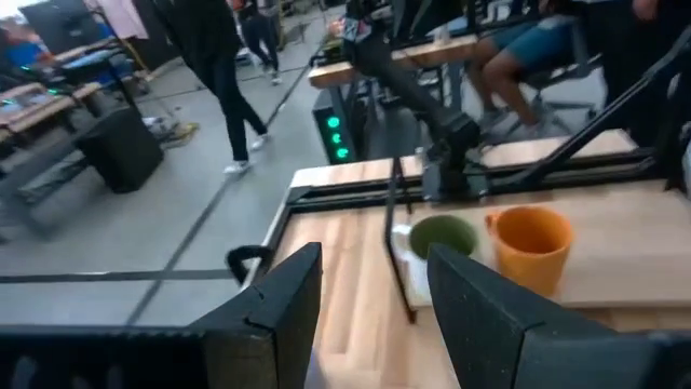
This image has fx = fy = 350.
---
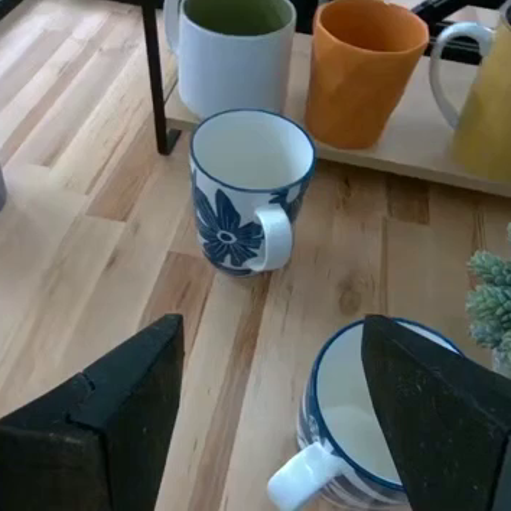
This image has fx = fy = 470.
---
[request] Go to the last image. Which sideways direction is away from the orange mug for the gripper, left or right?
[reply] left
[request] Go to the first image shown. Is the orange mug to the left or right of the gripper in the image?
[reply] right
